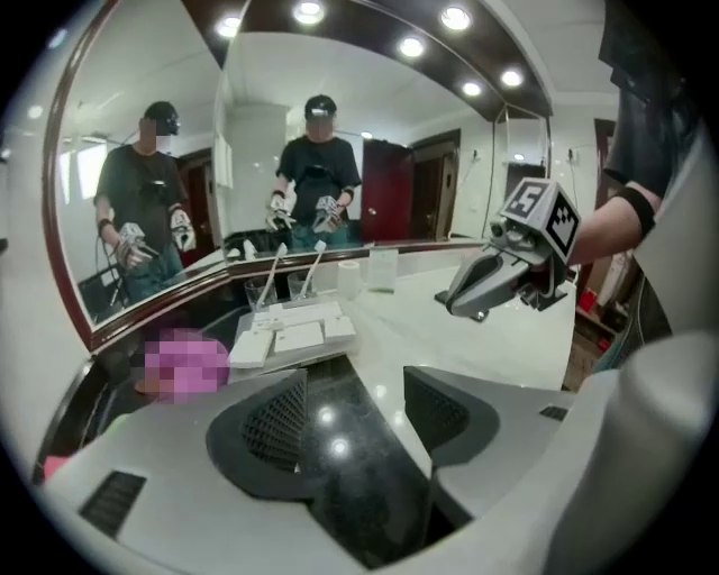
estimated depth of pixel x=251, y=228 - 152.9 cm
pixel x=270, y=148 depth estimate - 128.1 cm
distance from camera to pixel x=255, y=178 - 134.3 cm
